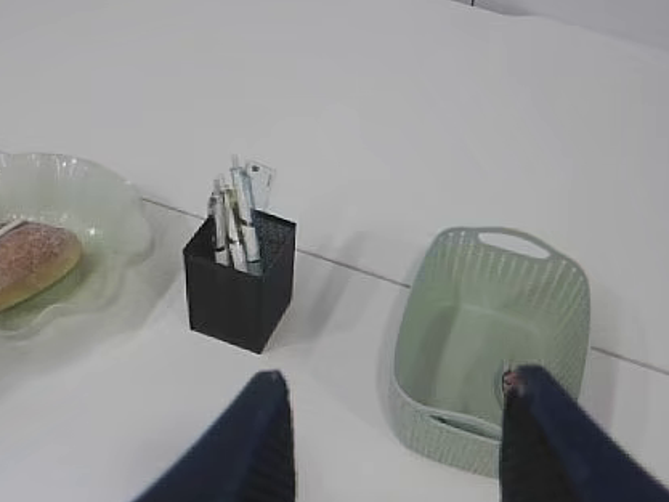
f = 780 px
| closest between the spot at (58, 16) and the spot at (249, 164) | The spot at (249, 164). |
| the spot at (628, 441) camera depth | 0.687 meters. |
| sensor-to-spot at (84, 26) distance | 1.074 meters. |
| further back: the spot at (648, 494) or the spot at (292, 385) | The spot at (292, 385). |
| straight-line distance the spot at (628, 441) to the spot at (58, 16) | 0.885 meters. |
| the spot at (220, 68) distance to camera | 1.034 meters. |
